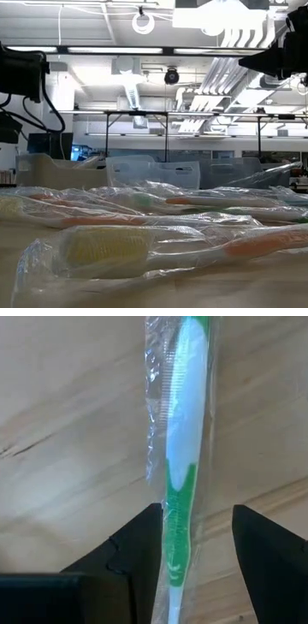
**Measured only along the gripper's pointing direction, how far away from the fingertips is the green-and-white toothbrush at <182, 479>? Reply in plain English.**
Close to 0.6 cm.

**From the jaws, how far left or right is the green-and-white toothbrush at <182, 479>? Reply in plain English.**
0.5 cm to the left, roughly.

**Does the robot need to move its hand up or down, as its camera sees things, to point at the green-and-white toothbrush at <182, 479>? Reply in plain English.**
Shift up, then it points at the green-and-white toothbrush at <182, 479>.

